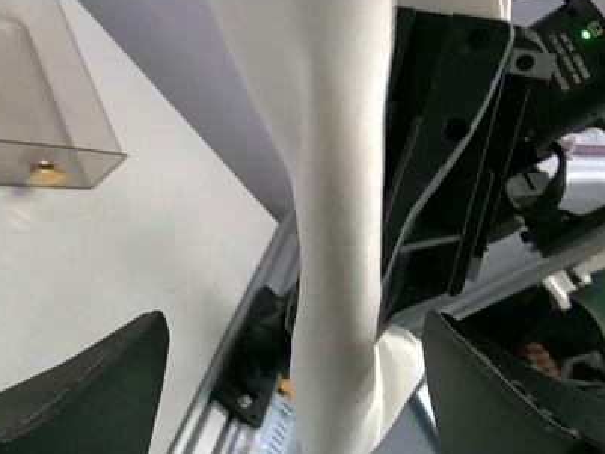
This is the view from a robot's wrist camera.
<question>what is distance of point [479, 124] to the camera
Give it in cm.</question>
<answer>roughly 21.7 cm</answer>
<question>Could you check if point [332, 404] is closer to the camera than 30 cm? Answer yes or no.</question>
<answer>yes</answer>
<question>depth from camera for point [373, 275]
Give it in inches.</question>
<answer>roughly 5.2 in</answer>
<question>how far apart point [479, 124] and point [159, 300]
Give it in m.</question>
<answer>roughly 0.487 m</answer>
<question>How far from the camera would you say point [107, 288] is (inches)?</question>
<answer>roughly 23.2 in</answer>
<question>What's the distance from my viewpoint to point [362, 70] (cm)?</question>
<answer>roughly 10.2 cm</answer>
